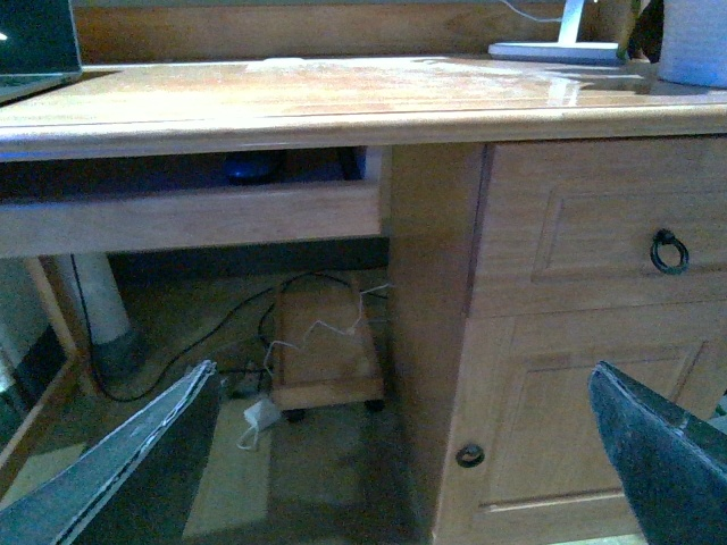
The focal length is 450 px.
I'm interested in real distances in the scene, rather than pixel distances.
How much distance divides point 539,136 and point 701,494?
0.366 m

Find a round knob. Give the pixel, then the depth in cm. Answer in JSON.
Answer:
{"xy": [469, 457], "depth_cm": 64.0}

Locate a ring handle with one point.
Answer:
[669,252]

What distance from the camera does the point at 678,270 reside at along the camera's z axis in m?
0.463

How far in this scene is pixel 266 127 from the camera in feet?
1.212

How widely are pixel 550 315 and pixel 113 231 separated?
452 millimetres

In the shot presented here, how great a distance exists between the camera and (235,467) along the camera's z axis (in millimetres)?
967

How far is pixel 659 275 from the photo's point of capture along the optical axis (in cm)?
49.6

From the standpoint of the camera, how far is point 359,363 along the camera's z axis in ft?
3.427

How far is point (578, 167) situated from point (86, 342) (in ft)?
4.025

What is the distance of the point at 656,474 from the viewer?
8.1cm

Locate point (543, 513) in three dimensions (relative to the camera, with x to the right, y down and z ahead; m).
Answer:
(0.291, 0.382, 0.725)

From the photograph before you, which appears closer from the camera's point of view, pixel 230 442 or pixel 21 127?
pixel 21 127

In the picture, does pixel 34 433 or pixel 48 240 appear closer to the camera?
pixel 48 240

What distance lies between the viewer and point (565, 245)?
46.2 centimetres

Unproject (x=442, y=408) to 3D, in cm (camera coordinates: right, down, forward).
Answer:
(11.2, 18.6, 64.6)

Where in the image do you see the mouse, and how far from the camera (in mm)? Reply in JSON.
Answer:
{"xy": [250, 167], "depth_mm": 390}

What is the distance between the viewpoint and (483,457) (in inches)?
25.28

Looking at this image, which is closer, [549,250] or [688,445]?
[688,445]

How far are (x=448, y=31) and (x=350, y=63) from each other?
0.273m
